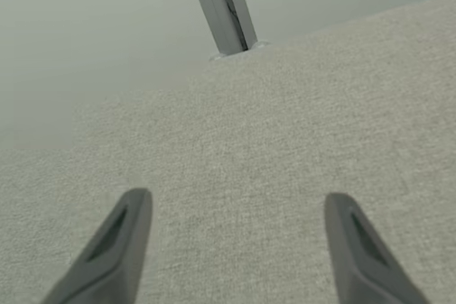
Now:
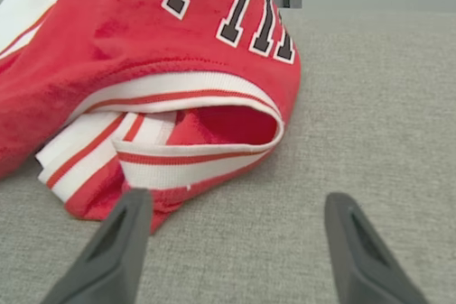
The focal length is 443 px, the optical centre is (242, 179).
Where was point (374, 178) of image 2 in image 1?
[312, 224]
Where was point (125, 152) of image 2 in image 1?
hidden
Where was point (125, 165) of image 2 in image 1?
hidden
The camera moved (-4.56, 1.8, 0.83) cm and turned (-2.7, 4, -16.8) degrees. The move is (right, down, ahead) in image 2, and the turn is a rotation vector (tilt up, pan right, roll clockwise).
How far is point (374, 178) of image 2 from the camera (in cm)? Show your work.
Match in image 1: (312, 224)
Lens distortion: small
Without the rotation = (312, 224) rotated by (2.7, -4, 16.8) degrees = (268, 217)
Disparity in x = 268 − 374 = -106 px
Pixels from centre = 268 − 242 = 26 px
Depth = (focal length × move right − pixels from centre × move ahead) / disparity = (443 × (-4.56) − 26 × 0.83) / (-106) = (-2020.08 − 21.58) / (-106) = -2041.66 / (-106) = 19.3 cm
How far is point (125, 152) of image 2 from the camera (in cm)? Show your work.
Match in image 1: hidden, so can't triangulate
Depth ≈ 17.0 cm
